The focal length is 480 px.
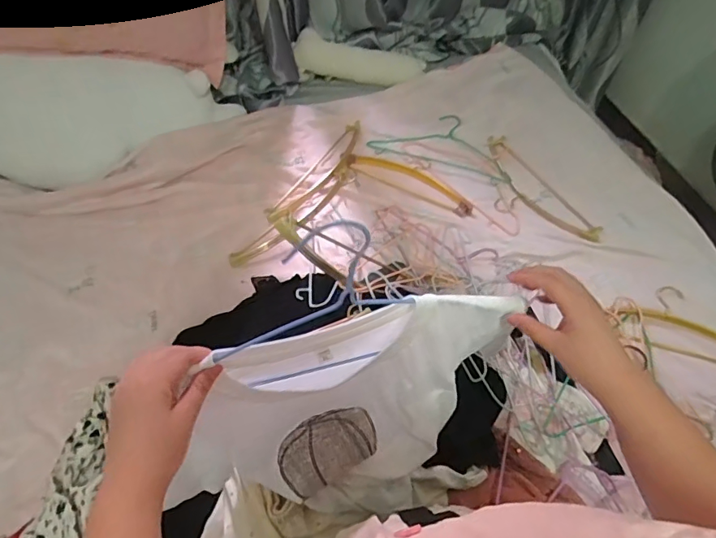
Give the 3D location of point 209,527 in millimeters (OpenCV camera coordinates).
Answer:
(-206, 359, 670)

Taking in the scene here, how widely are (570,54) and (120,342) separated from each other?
152.6 centimetres

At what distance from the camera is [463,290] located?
3.287 feet

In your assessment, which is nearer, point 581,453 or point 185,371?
point 185,371

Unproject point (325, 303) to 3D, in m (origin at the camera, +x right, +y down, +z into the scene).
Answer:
(-0.060, 0.064, 0.897)

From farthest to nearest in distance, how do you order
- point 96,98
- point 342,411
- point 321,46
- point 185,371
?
point 321,46
point 96,98
point 342,411
point 185,371

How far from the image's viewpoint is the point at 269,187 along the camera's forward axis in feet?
3.840

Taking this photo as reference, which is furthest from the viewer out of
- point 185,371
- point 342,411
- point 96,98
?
point 96,98

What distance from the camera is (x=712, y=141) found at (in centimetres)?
145.0

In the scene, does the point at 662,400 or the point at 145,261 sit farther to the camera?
the point at 145,261

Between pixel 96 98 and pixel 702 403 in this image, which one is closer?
pixel 702 403

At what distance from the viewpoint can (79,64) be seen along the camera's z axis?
3.570 feet

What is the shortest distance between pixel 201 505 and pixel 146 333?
408 mm

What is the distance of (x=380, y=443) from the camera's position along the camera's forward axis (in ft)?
2.054

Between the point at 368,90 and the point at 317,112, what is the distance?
19.2cm

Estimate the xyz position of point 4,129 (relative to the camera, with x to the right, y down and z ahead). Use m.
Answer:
(-0.783, -0.308, 1.066)

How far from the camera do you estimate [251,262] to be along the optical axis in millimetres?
1055

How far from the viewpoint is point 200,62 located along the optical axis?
1162mm

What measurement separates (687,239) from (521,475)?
0.671 metres

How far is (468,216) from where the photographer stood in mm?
1112

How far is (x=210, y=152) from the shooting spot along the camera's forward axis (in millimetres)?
1213

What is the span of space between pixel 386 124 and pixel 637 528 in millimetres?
1175

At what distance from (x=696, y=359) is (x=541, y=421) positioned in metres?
0.334
